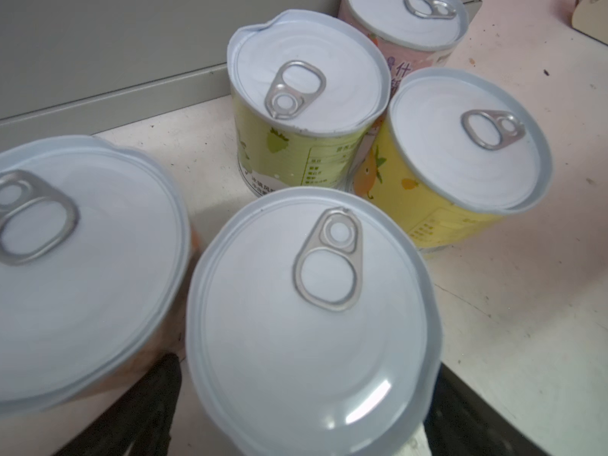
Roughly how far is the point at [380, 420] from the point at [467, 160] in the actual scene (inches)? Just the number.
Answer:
3.9
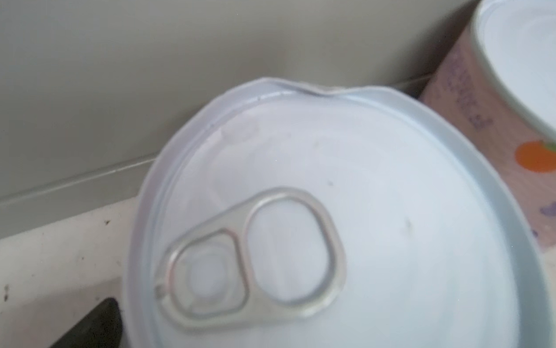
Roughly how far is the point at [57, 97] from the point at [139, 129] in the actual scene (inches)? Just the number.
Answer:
1.0
